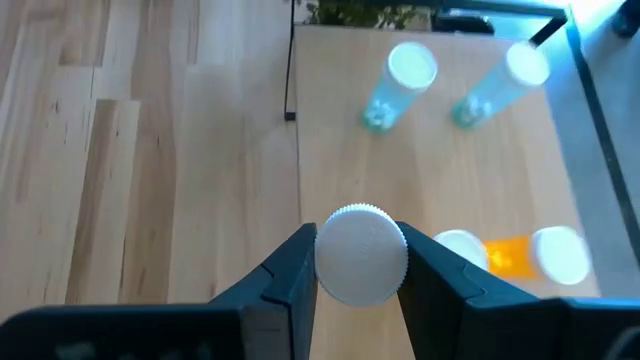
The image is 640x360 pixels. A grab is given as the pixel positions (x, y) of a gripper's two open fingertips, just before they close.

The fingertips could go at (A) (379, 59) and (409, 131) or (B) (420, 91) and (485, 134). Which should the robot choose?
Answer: A

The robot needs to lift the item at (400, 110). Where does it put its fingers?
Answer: [[360, 70], [428, 115]]

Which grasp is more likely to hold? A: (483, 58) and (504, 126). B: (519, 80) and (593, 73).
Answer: A

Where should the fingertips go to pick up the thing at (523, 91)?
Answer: [[469, 64], [521, 119]]

